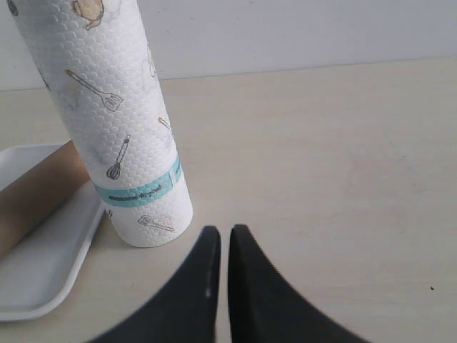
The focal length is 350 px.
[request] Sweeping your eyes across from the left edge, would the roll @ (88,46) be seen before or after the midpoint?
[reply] before
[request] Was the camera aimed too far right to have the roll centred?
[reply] yes
